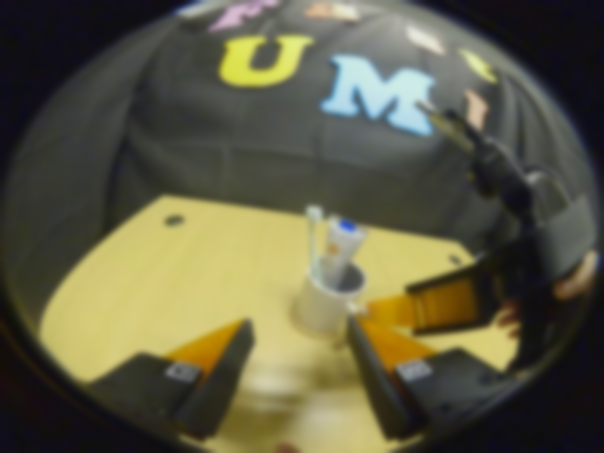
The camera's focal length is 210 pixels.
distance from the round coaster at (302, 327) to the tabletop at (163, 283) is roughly 26.4 cm
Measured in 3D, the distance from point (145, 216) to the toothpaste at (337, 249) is 56.0 cm.
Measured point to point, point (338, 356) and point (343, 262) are 17.1 cm apart.
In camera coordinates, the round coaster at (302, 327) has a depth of 28.0 cm.
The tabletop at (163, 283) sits 28.9 cm from the camera.
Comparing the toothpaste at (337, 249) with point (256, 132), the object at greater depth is point (256, 132).
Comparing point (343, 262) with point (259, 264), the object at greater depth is point (259, 264).
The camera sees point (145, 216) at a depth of 46.3 cm.
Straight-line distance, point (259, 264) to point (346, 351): 26.1 cm.
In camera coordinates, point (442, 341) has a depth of 25.5 cm.
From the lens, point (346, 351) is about 24.8 cm away.
